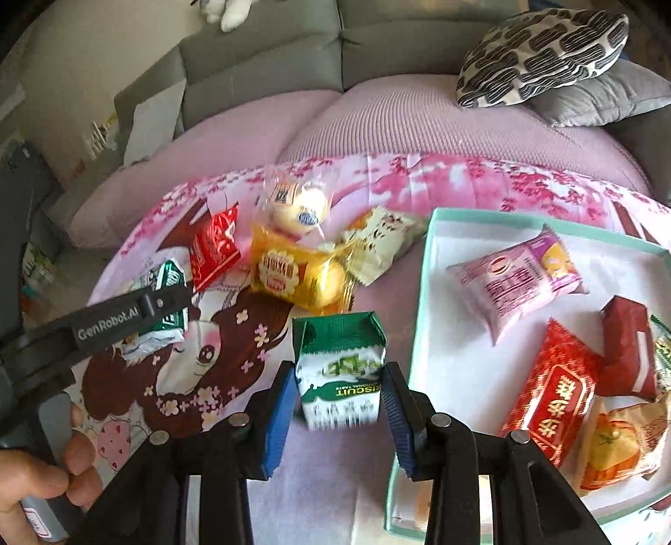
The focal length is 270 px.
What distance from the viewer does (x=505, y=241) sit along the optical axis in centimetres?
20.6

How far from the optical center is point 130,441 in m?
0.172

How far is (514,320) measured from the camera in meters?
0.145

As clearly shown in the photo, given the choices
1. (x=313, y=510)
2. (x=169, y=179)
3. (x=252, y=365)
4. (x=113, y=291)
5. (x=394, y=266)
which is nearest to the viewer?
(x=313, y=510)

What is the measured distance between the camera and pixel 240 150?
55.1 cm

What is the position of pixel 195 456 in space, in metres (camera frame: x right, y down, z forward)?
(-0.042, 0.054, 0.060)

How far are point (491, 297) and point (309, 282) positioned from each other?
0.120 metres

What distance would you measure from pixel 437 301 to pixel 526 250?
3.06 inches

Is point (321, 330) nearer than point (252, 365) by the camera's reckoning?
Yes

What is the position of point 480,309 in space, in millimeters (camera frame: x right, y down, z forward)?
(93, 22, 157)

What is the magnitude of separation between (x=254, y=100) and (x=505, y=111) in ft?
2.792

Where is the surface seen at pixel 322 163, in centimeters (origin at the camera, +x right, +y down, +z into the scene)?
(-1.9, -15.3, 36.3)

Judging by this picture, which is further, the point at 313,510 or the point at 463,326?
the point at 463,326

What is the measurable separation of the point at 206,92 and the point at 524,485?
132.0cm

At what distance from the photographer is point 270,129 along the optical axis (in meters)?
0.591

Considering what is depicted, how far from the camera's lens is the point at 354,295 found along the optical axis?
0.216 m

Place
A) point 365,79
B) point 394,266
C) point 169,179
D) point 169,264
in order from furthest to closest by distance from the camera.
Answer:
point 365,79 > point 169,179 > point 394,266 > point 169,264

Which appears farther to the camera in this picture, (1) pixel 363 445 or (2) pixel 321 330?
(1) pixel 363 445

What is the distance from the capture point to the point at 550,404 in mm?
114

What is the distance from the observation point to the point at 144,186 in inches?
26.10

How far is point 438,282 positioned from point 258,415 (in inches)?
6.55

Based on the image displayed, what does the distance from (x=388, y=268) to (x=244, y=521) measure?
0.205 meters

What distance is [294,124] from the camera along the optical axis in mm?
601
